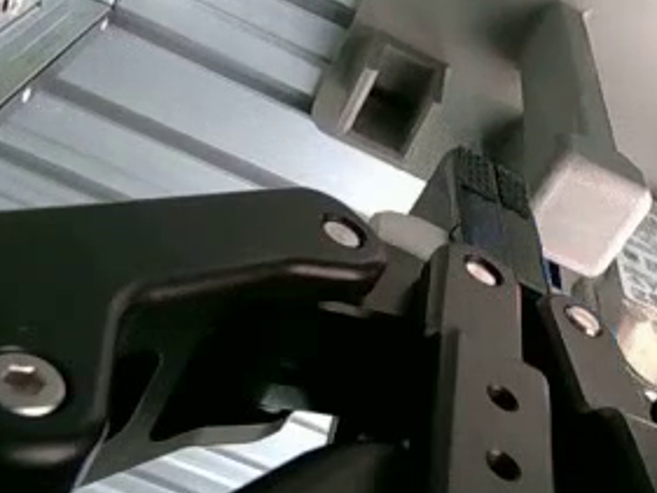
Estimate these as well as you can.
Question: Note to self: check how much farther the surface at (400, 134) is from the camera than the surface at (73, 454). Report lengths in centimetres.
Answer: by 27.5cm

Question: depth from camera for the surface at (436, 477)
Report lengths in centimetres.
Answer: Around 7.8cm.

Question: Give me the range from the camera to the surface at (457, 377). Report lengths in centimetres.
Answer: Depth: 9.2cm.

